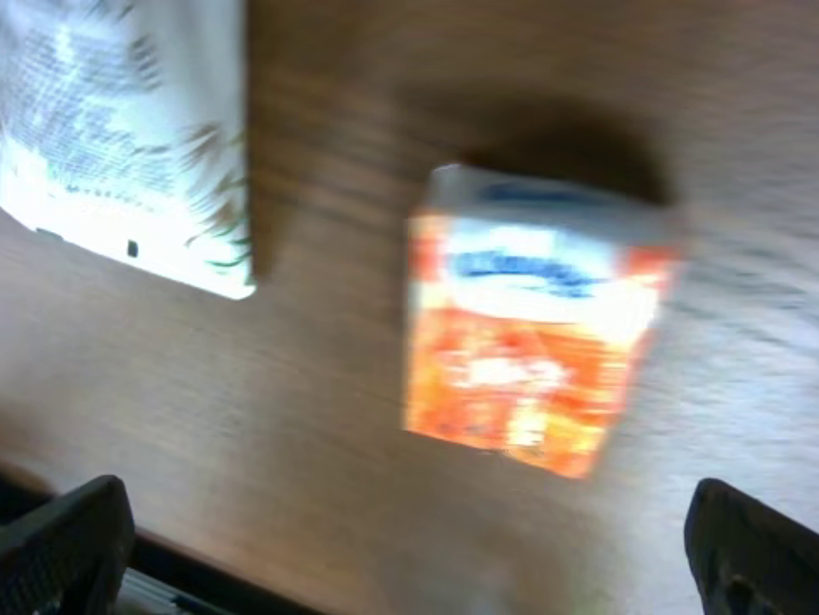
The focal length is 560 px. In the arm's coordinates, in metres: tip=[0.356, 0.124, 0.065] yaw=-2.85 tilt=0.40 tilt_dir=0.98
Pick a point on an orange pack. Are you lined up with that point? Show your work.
Orange pack: pixel (541, 255)
Where the gripper would land: (466, 335)
Error right in the image: about 0.014 m
Error up in the image: about 0.024 m
Image right, in the arm's axes = (cos(yaw), sin(yaw)) = (cos(-2.85), sin(-2.85)) = (-0.958, -0.287)
Image up, in the arm's axes = (-sin(yaw), cos(yaw)) = (0.287, -0.958)
Move = error right * image right + error up * image up = 0.014 * (-0.958, -0.287) + 0.024 * (0.287, -0.958) = (-0.007, -0.027) m
New position = tip + move = (0.356, 0.124) + (-0.007, -0.027) = (0.349, 0.097) m
Length of the move = sqrt((-0.007)^2 + (-0.027)^2) = 0.028 m
Lined up (within 0.02 m)? 0.028 >= 0.02, so no
